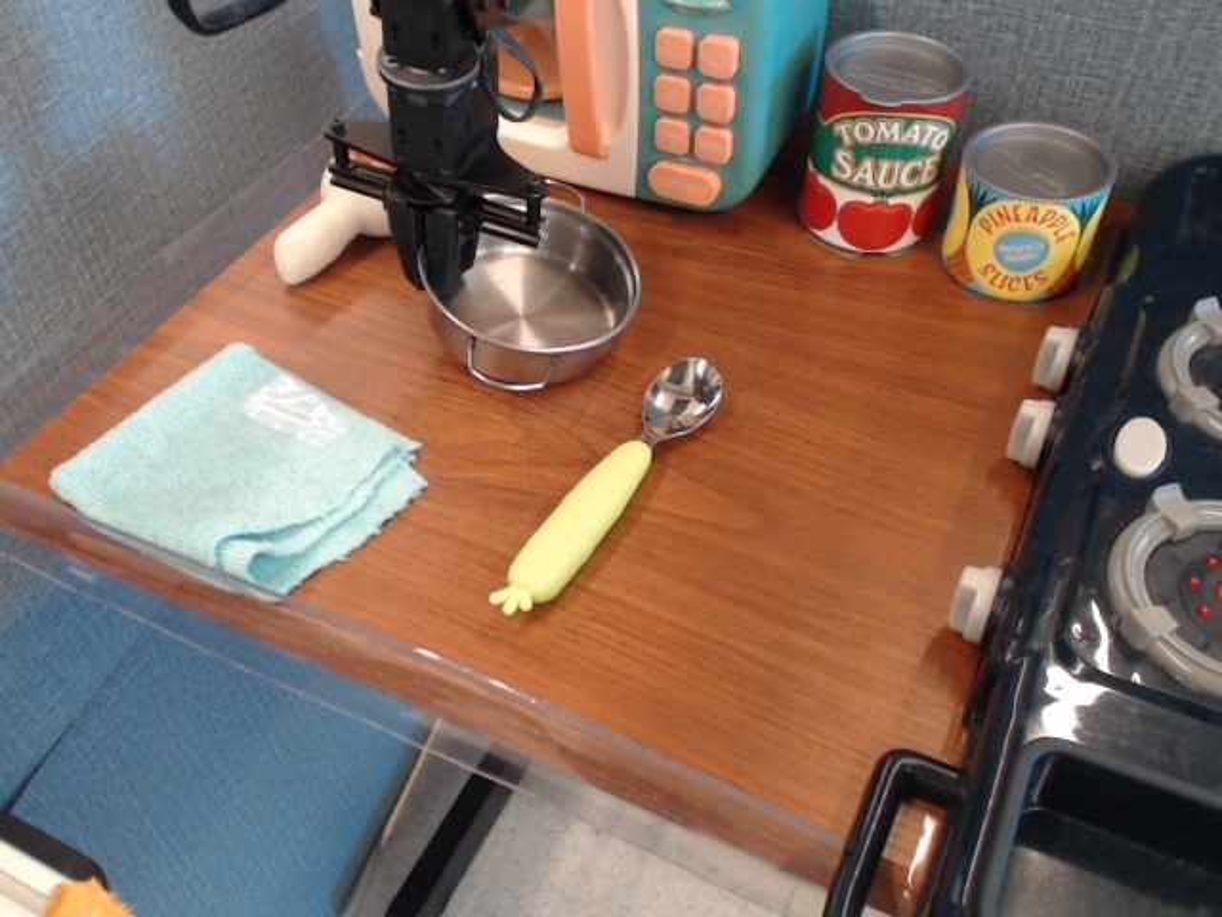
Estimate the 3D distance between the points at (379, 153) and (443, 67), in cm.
5.9
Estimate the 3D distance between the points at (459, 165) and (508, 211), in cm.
2.9
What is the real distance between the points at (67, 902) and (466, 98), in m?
0.33
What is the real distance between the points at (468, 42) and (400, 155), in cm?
5.5
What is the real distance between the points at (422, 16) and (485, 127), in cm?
7.0
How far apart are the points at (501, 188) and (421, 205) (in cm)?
4.7
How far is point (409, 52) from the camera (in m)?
0.44
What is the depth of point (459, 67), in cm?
45.1
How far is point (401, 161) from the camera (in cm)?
48.4
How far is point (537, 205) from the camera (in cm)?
48.6
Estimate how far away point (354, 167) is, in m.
0.51
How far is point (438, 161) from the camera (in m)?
0.48
